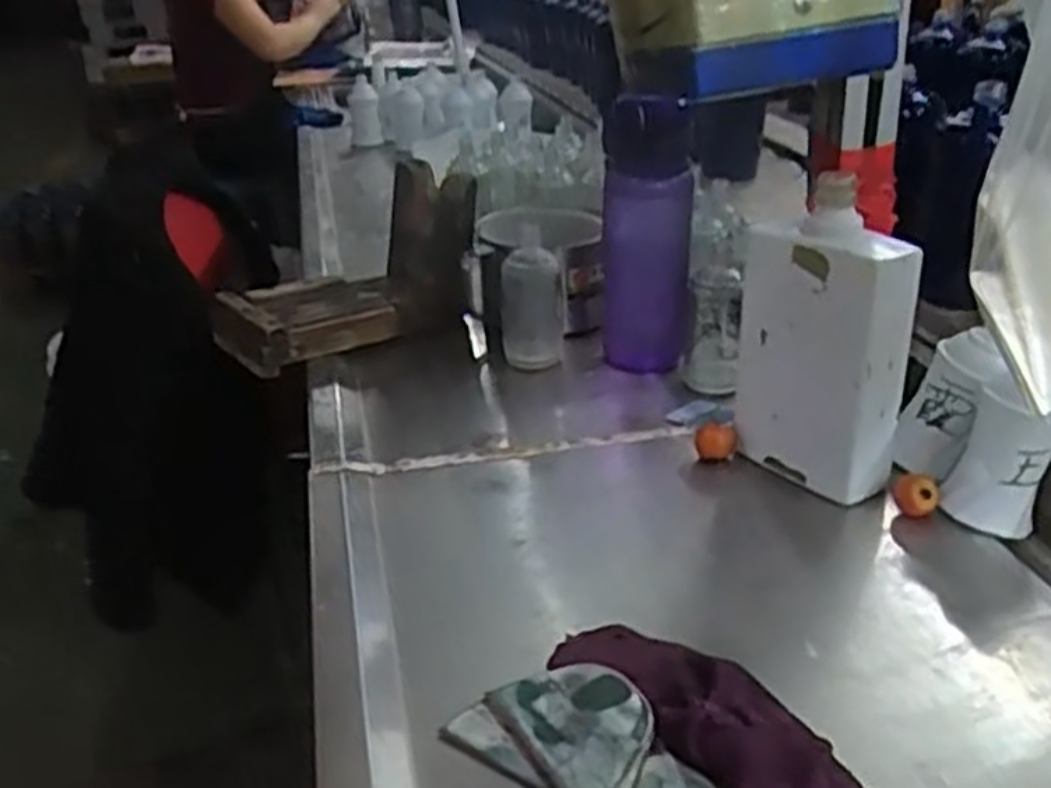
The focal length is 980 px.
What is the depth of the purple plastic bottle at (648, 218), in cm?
82.8
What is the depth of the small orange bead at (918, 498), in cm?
64.4
